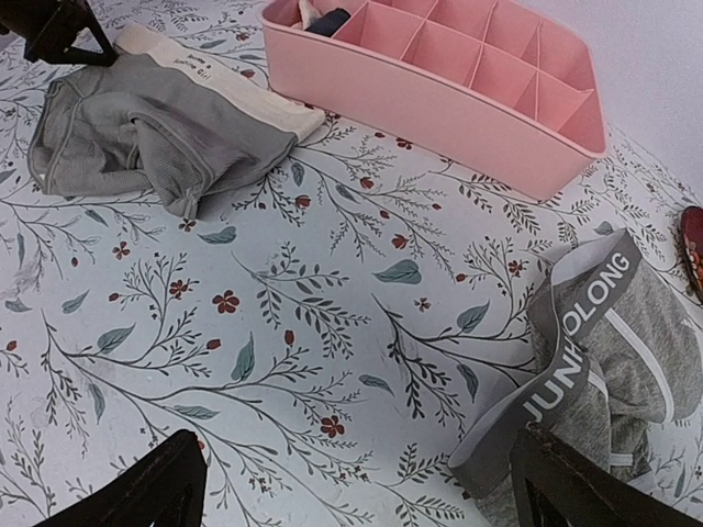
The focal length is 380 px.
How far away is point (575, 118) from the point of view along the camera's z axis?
30.6 centimetres

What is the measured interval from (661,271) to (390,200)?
308 millimetres

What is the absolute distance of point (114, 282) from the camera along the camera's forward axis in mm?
228

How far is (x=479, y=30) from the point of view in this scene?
0.369 metres

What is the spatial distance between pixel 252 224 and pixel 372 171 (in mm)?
105

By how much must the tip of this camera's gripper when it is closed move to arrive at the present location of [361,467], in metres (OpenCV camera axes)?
(0.004, 0.074, 0.111)

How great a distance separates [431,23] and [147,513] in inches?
15.26

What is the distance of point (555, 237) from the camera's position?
0.298 m

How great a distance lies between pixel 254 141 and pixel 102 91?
0.189 metres

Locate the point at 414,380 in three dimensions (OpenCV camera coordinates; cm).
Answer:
(4.0, 7.7, 23.2)

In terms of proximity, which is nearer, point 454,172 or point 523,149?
point 523,149

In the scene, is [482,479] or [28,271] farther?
[28,271]

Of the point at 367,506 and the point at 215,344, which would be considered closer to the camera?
the point at 367,506

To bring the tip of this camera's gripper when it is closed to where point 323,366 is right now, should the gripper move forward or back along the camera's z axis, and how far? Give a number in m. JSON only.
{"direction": "forward", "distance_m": 0.134}

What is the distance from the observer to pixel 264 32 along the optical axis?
0.254 meters

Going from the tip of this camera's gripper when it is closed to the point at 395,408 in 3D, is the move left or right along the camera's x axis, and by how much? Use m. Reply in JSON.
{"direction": "right", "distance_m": 0.026}

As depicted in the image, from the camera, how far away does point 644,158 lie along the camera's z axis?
38.2 centimetres

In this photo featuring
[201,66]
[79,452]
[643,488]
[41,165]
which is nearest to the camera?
[79,452]

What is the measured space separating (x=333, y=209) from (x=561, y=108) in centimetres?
25.3

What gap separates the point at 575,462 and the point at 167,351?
227 millimetres

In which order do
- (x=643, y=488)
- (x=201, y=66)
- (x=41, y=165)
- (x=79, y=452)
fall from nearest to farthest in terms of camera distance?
1. (x=79, y=452)
2. (x=643, y=488)
3. (x=41, y=165)
4. (x=201, y=66)

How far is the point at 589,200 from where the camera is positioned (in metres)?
0.326

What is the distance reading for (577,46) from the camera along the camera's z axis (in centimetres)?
33.4

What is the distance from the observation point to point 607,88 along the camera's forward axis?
0.366m

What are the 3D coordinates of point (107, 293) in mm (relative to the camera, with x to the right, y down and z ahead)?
(-173, 23, 224)

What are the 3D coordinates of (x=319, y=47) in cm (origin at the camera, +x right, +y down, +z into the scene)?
(-2.6, -16.0, 25.0)

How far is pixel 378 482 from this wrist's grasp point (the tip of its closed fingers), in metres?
0.137
